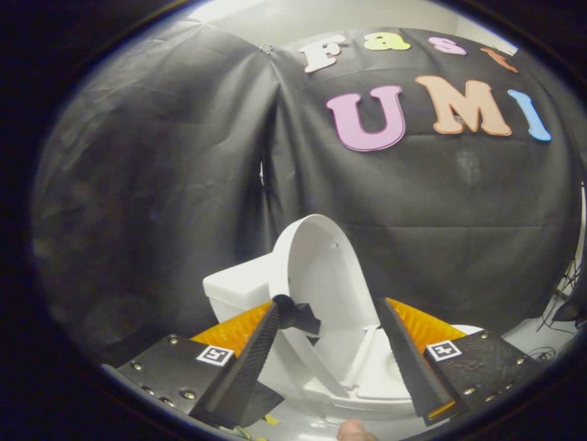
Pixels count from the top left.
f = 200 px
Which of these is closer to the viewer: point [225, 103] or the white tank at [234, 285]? white tank at [234, 285]
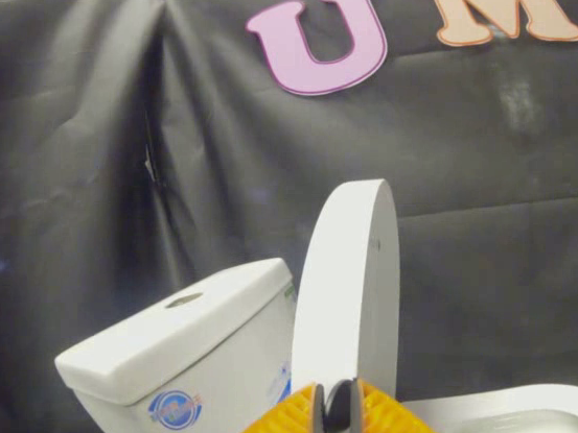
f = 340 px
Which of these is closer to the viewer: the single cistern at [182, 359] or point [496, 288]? single cistern at [182, 359]
